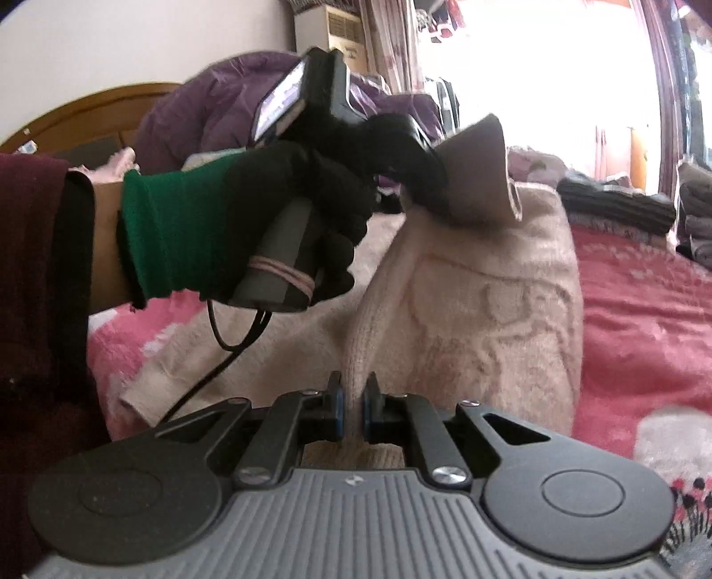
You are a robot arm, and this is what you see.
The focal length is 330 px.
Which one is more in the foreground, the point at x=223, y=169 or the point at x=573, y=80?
The point at x=223, y=169, I think.

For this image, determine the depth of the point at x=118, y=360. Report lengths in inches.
The point at x=118, y=360 sits about 9.0 in away.

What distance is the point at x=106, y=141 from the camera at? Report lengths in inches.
The point at x=106, y=141 sits about 38.3 in away.

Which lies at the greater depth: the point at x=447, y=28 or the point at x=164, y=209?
The point at x=447, y=28 is farther.

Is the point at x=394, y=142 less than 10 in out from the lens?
yes

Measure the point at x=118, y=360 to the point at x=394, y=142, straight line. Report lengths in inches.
Somewhere around 10.9 in.

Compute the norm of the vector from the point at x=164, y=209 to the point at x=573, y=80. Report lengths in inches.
approx 147.0 in

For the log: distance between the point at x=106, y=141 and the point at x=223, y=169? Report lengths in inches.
Close to 55.2 in.

